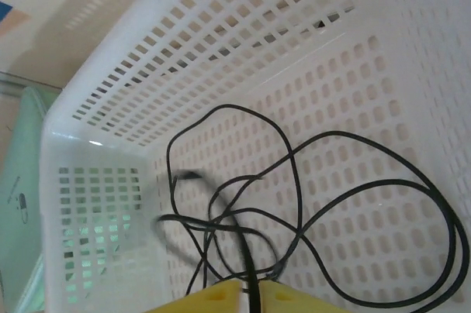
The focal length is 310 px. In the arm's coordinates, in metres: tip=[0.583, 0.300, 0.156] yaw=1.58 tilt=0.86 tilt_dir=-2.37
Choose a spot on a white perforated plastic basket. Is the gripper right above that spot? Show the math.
White perforated plastic basket: at (396, 73)
Where the gripper would land: (373, 257)
Gap right in the image ~ 0.020 m
Gap up in the image ~ 0.112 m
Image right, in the arm's axes = (cos(yaw), sin(yaw)) = (cos(1.58), sin(1.58)) = (-0.009, 1.000)
Image up, in the arm's axes = (-sin(yaw), cos(yaw)) = (-1.000, -0.009)
Move = gap right * image right + gap up * image up = 0.020 * (-0.009, 1.000) + 0.112 * (-1.000, -0.009) = (-0.112, 0.019) m
Goal = tip + move = (0.583, 0.300) + (-0.112, 0.019) = (0.471, 0.319) m
Distance to move = sqrt((-0.112)**2 + 0.019**2) = 0.114 m
Lined up (within 0.02 m)? 0.114 >= 0.02, so no
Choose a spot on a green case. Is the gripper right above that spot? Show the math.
Green case: at (21, 252)
Where the gripper would land: (373, 257)
Gap right in the image ~ -0.411 m
Gap up in the image ~ -0.020 m
Image right, in the arm's axes = (cos(yaw), sin(yaw)) = (cos(1.58), sin(1.58)) = (-0.009, 1.000)
Image up, in the arm's axes = (-sin(yaw), cos(yaw)) = (-1.000, -0.009)
Move = gap right * image right + gap up * image up = -0.411 * (-0.009, 1.000) + (-0.020) * (-1.000, -0.009) = (0.024, -0.411) m
Goal = tip + move = (0.583, 0.300) + (0.024, -0.411) = (0.607, -0.111) m
Distance to move = sqrt(0.024**2 + (-0.411)**2) = 0.412 m
Lined up (within 0.02 m)? 0.412 >= 0.02, so no
